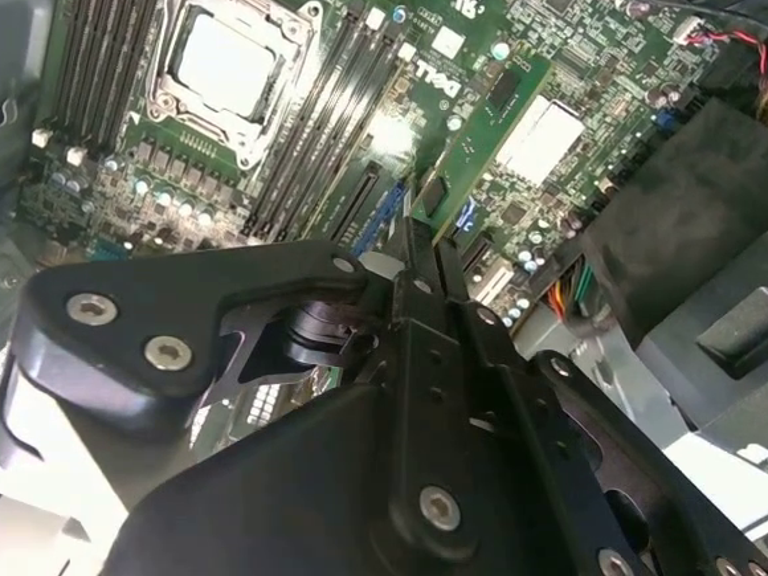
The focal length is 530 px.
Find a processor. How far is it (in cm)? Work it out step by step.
Position in the image: (223, 64)
Opposite edges: (184, 47), (263, 90)
Size in the image = √((263 - 184)² + (90 - 47)²) = 90 px
Physical size ≈ 4.5 cm
Distance from the camera = focal length · physical size / size in the image = 530 · 4.5 / 90 = 26.5 cm
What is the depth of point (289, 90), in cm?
28.4
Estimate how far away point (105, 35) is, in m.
0.276
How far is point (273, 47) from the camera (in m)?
0.269
